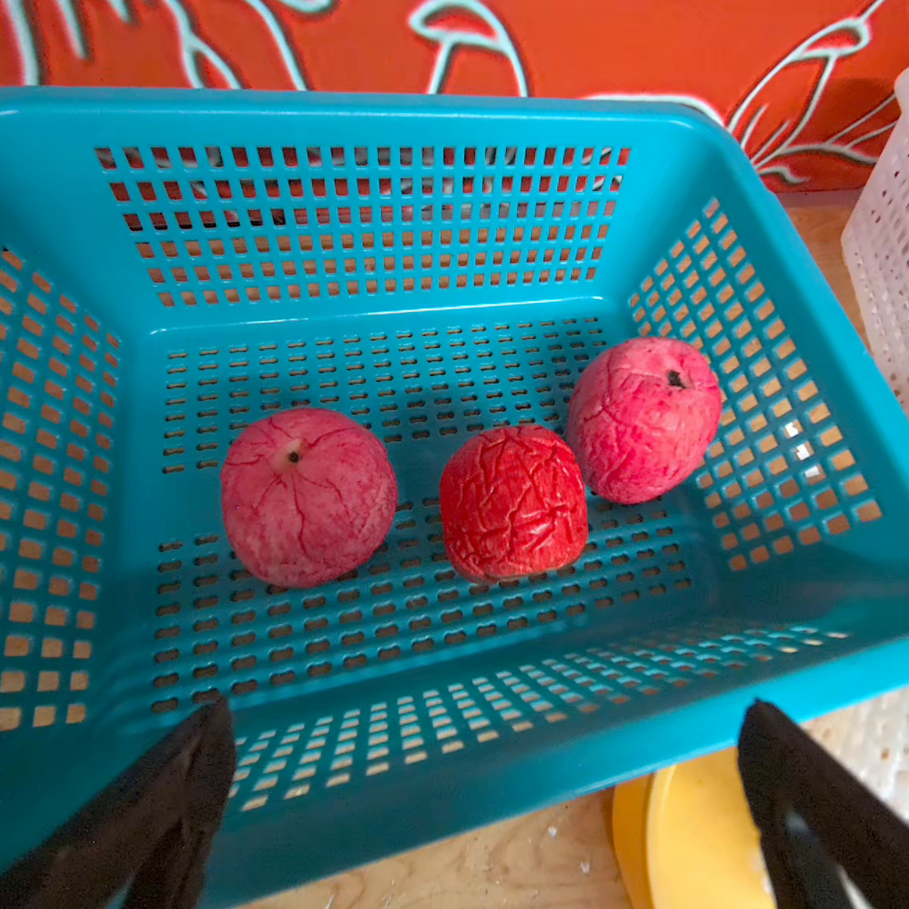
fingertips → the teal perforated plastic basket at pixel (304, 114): 23.6 centimeters
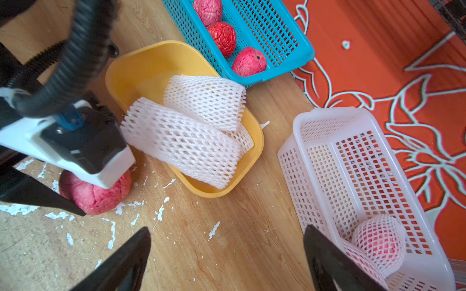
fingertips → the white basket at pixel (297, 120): 23.6 centimeters
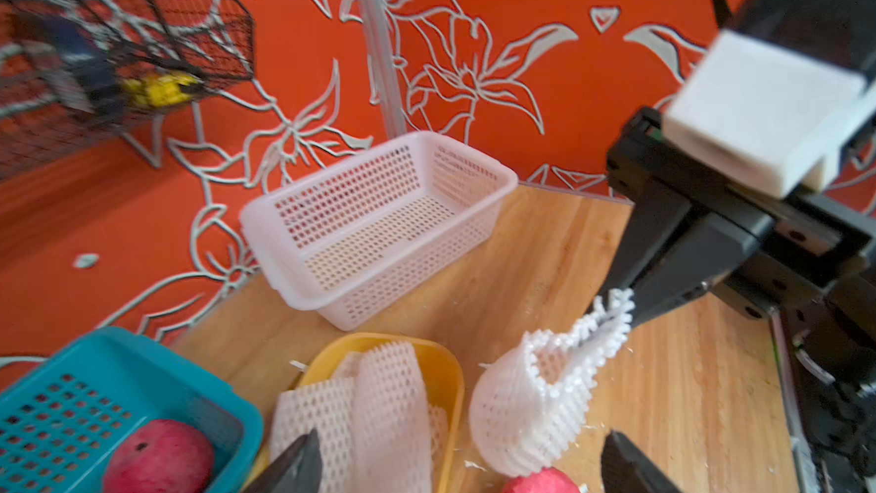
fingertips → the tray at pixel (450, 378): 25.8 centimeters
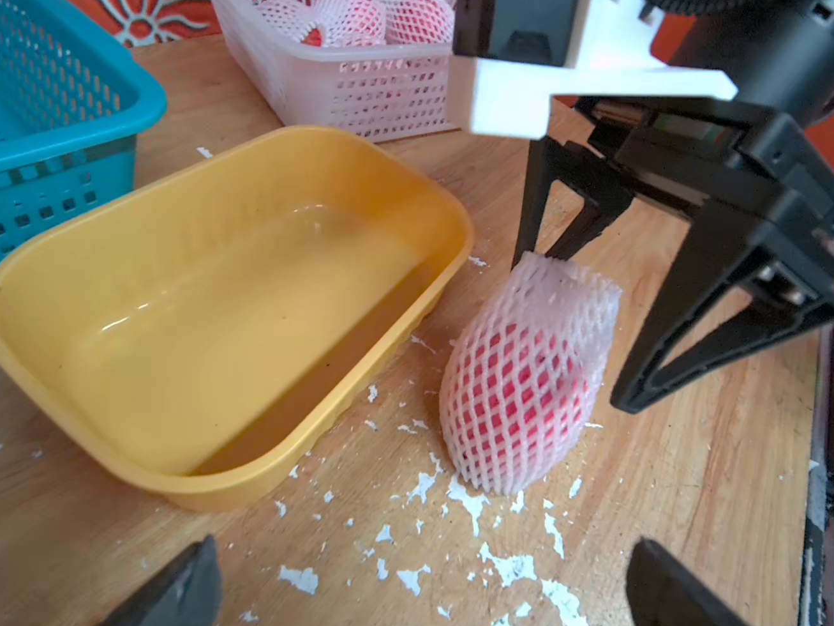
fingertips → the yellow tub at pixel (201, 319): 22.9 centimeters
